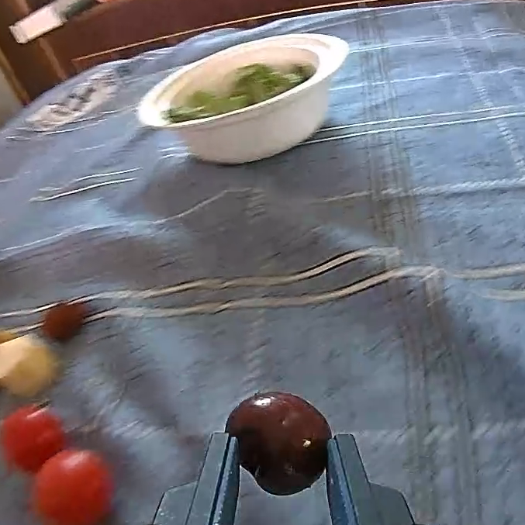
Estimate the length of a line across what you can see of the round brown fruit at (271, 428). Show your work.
Physical size ≈ 2.9 cm
Edges: (246, 400), (316, 479)
Apparent size = √((316 - 246)² + (479 - 400)²) = 106 px
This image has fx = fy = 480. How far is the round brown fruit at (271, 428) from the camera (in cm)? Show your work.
Distance from the camera = focal length × physical size / apparent size = 480 × 2.9 / 106 = 13.1 cm
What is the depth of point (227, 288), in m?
0.244
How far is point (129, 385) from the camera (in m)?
0.222
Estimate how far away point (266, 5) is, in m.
0.679
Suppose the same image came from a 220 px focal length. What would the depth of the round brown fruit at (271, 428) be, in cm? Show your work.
Distance from the camera = focal length × physical size / apparent size = 220 × 2.9 / 106 = 6.0 cm
